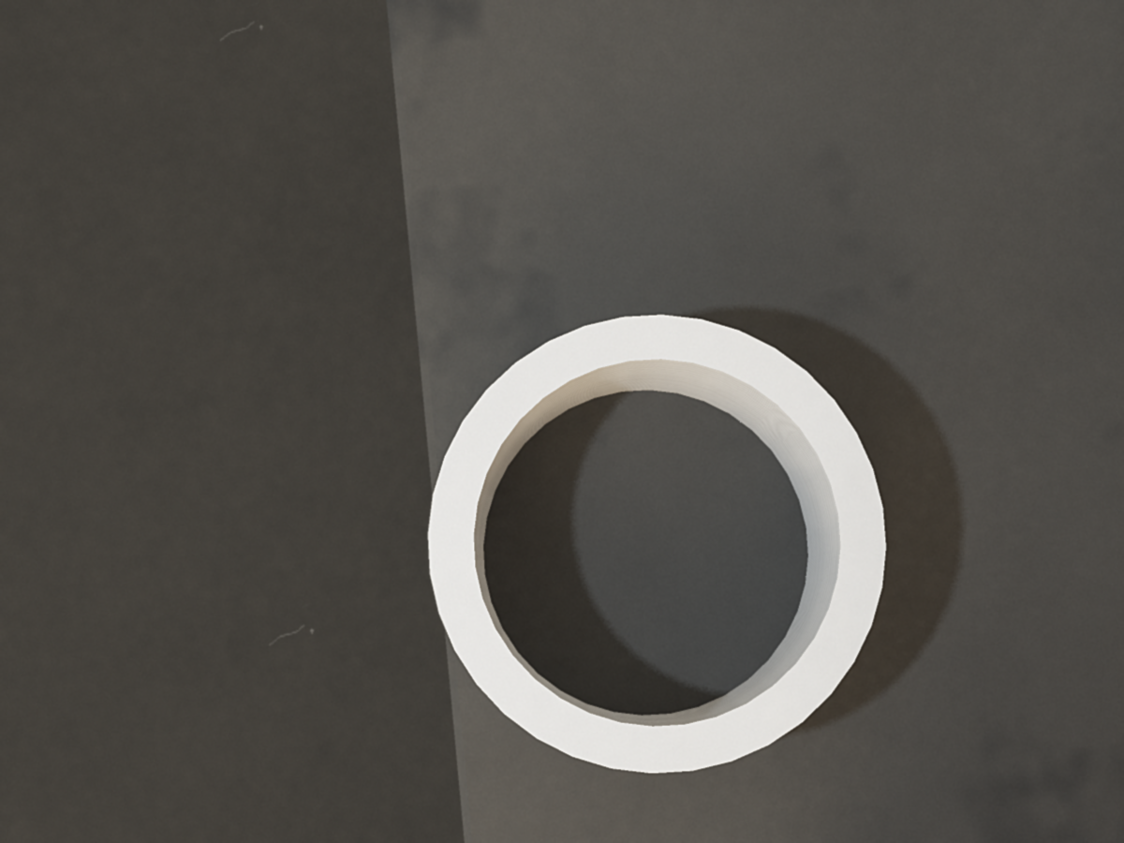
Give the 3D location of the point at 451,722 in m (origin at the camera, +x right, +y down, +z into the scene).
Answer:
(-0.064, 0.174, 1.022)

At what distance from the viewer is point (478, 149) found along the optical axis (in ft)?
1.392

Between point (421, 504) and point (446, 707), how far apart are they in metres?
0.119

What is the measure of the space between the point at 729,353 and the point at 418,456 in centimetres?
68.2

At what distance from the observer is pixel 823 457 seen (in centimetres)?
36.7

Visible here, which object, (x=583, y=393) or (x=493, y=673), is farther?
(x=583, y=393)

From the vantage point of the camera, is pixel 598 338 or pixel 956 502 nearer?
pixel 598 338

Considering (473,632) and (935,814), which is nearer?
(473,632)

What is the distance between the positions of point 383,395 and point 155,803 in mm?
269

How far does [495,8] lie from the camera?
428mm

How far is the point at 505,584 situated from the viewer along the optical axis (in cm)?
41.2

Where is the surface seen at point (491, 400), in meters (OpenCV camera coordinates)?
(-0.015, -0.004, 0.369)

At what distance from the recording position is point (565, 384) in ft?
1.217

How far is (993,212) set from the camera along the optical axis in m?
0.423

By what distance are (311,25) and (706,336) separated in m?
0.757

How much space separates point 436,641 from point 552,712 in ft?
2.210

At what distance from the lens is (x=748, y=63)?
0.427 meters

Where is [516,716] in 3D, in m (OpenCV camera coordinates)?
(-0.009, 0.060, 0.361)

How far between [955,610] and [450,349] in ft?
0.437

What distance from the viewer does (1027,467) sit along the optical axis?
415 millimetres

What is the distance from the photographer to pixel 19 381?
1.045 meters
